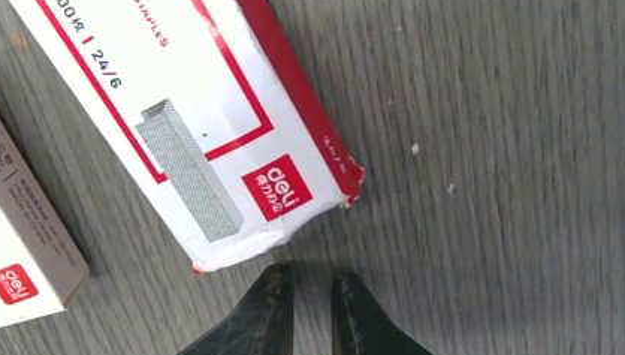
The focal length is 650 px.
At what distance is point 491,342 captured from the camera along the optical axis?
152 millimetres

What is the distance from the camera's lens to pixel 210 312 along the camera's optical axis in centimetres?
15.7

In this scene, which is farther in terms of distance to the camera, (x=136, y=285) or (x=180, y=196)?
(x=136, y=285)

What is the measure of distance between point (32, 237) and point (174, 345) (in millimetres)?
46

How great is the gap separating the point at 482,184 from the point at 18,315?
4.12 inches

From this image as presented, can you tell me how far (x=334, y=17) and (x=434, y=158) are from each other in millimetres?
35

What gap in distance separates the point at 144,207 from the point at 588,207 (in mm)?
96

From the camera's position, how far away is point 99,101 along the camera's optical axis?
0.12 m

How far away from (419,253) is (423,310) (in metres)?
0.02

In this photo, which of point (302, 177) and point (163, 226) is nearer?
point (302, 177)

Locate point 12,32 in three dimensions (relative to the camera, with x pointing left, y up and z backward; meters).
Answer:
(0.060, 0.029, -0.132)

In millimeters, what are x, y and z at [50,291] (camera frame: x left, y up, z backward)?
(57, -25, -139)

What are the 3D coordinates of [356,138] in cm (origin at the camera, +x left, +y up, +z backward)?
(-0.9, 0.8, -13.3)

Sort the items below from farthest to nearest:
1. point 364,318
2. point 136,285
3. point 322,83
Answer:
point 136,285 > point 322,83 > point 364,318

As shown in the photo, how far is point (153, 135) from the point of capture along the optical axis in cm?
11.9

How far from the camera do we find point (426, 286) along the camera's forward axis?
5.78 inches

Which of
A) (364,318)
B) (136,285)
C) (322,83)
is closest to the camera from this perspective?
(364,318)

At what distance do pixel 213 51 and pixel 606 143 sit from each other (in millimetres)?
78

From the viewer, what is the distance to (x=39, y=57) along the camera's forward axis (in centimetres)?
13.4

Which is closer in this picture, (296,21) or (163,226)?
(296,21)

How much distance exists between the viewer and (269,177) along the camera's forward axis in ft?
0.38

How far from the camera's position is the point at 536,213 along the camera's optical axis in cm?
13.6

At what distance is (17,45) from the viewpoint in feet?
0.44
